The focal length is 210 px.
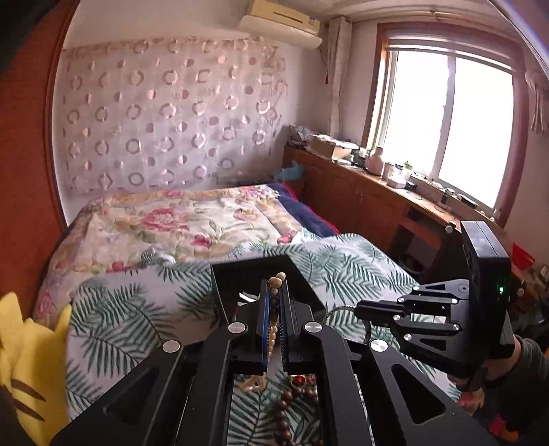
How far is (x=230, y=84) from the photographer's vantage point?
1.600 m

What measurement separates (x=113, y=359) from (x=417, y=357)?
13.55 inches

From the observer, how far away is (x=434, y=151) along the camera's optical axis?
129.1 cm

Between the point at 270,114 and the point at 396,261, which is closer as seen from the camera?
the point at 396,261

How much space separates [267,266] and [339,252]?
0.705 ft

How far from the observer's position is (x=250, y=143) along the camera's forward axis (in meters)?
2.029

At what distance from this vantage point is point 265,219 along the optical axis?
1.158m

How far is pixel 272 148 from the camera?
2175mm

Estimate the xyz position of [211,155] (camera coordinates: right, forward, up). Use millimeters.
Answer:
(-616, 1927, 777)

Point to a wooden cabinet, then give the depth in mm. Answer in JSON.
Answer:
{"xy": [360, 196], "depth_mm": 1513}

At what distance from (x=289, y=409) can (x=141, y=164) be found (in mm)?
2084

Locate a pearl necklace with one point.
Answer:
[273,310]

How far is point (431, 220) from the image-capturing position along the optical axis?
3.512ft

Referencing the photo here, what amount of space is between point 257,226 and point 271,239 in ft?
0.430

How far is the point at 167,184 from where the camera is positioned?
185.5cm

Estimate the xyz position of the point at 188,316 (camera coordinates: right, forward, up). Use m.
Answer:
(-0.126, 0.277, -0.122)

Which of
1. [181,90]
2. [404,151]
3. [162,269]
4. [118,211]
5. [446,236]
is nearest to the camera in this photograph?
[162,269]

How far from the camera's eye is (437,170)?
1298mm

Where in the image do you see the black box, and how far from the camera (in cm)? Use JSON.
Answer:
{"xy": [302, 285], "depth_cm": 30.8}

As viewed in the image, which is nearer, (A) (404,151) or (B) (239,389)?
(B) (239,389)
